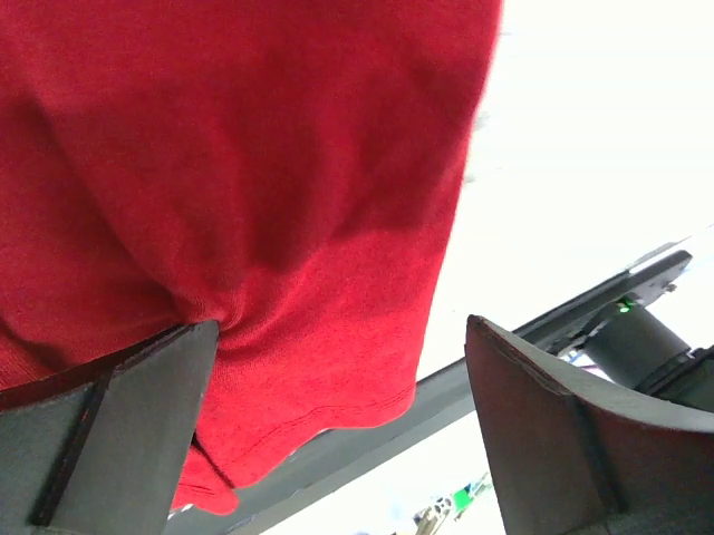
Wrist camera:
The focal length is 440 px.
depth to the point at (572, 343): 14.7 inches
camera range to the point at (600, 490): 2.6 inches
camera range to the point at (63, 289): 4.5 inches
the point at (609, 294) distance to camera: 13.8 inches
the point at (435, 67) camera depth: 4.8 inches
